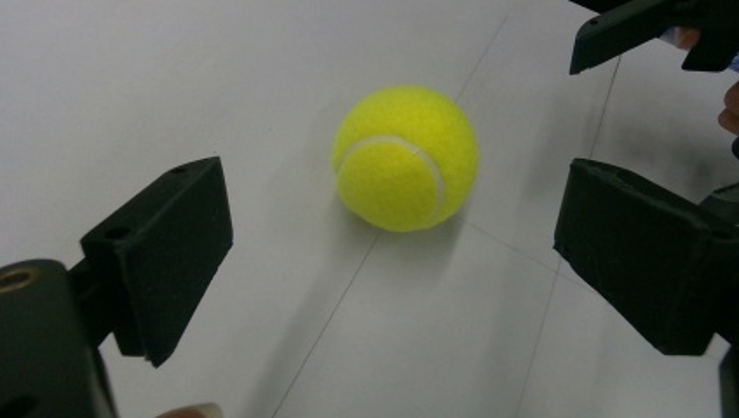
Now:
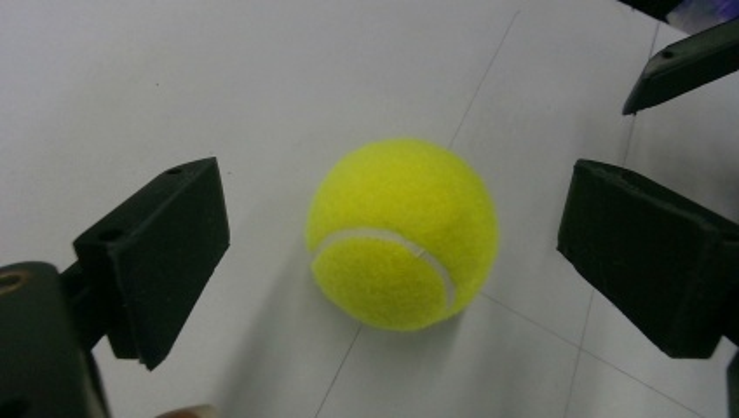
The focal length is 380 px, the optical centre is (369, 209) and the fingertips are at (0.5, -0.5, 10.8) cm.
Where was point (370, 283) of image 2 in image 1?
[381, 175]
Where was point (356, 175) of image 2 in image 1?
[371, 103]
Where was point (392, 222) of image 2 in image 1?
[397, 130]
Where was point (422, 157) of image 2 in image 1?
[420, 91]
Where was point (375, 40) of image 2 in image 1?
[385, 36]
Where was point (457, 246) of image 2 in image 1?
[444, 148]
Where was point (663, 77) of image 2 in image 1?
[591, 39]
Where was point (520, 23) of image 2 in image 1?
[508, 25]
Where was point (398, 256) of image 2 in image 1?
[401, 153]
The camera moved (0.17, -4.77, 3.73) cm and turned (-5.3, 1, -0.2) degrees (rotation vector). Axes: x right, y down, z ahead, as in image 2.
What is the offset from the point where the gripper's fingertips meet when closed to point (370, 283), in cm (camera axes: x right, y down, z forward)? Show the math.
In image 1: (381, 175)
Lens distortion: small
Corrected for the turn = (381, 175) rotated by (5.3, -1, 0.2) degrees = (375, 139)
Disparity in y = 139 − 283 = -144 px
Pixels from centre = 139 − 209 = -70 px
Depth = (focal length × move down − pixels from centre × move ahead) ÷ disparity = (380 × (-4.77) − (-70) × 3.73) ÷ (-144) = (-1812.6 − (-261.1)) ÷ (-144) = -1551.5 ÷ (-144) = 10.8 cm
Right of the camera = (x − centre x) × depth ÷ focal length = (370 − 369) × 10.8 ÷ 380 = 0.0 cm
Down from the camera = (y − centre y) × depth ÷ focal length = (283 − 209) × 10.8 ÷ 380 = 2.1 cm
From the fingertips = (right, down, depth) − fingertips = (0.0, 2.1, 10.8) − (0.5, -0.5, 10.8) = (-0.5, 2.6, 0.0) cm
Between the fingers? no
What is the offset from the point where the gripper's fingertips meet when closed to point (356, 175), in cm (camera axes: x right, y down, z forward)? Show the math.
In image 1: (371, 103)
Lens distortion: small
Corrected for the turn = (371, 103) rotated by (5.3, -1, 0.2) degrees = (365, 64)
Disparity in y = 64 − 175 = -111 px
Pixels from centre = 64 − 209 = -145 px
Depth = (focal length × move down − pixels from centre × move ahead) ÷ disparity = (380 × (-4.77) − (-145) × 3.73) ÷ (-111) = (-1812.6 − (-540.85)) ÷ (-111) = -1271.75 ÷ (-111) = 11.5 cm
Right of the camera = (x − centre x) × depth ÷ focal length = (356 − 369) × 11.5 ÷ 380 = -0.4 cm
Down from the camera = (y − centre y) × depth ÷ focal length = (175 − 209) × 11.5 ÷ 380 = -1.0 cm
From the fingertips = (right, down, depth) − fingertips = (-0.4, -1.0, 11.5) − (0.5, -0.5, 10.8) = (-0.9, -0.5, 0.7) cm
Between the fingers? maybe
